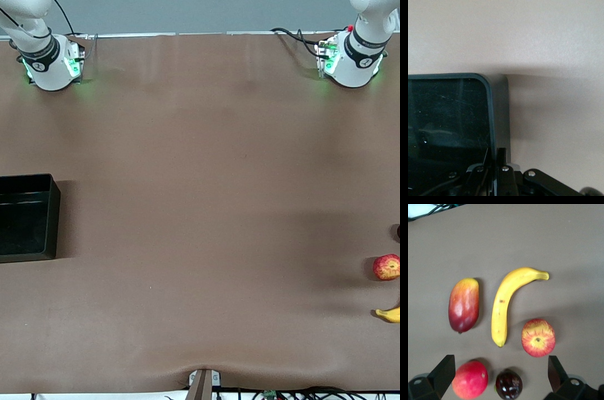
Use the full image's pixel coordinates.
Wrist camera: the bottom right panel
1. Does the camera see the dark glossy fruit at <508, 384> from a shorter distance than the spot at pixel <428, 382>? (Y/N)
N
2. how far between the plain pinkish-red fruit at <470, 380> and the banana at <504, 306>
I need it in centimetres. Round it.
I get 17 centimetres.
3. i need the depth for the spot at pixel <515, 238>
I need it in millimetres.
The camera is 349 millimetres from the spot at pixel <515, 238>.
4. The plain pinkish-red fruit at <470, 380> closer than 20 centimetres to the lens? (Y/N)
N
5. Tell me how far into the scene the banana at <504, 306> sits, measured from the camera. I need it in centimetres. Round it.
It's about 33 centimetres away.
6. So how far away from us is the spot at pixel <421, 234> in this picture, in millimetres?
About 386 millimetres.
